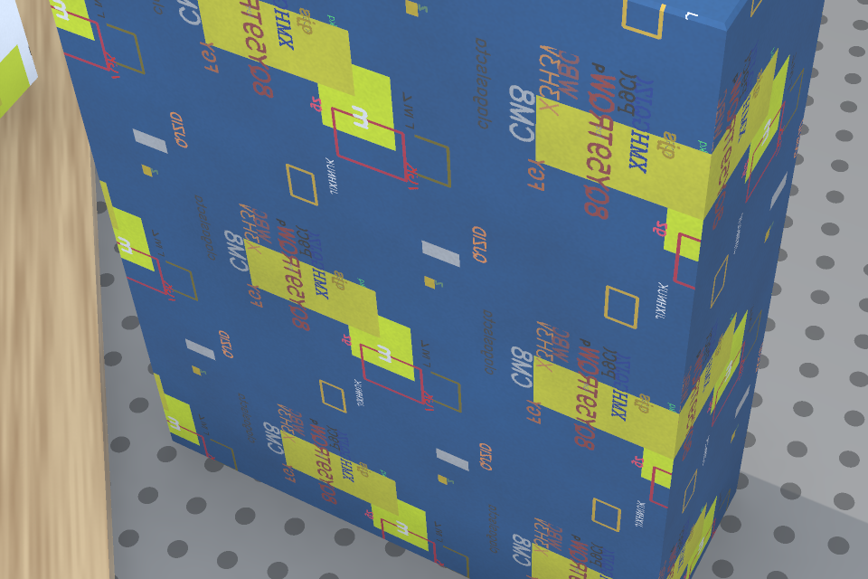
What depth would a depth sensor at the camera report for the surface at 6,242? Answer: 512mm.
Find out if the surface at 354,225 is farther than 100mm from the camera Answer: Yep.
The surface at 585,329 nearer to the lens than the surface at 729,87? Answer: Nope.
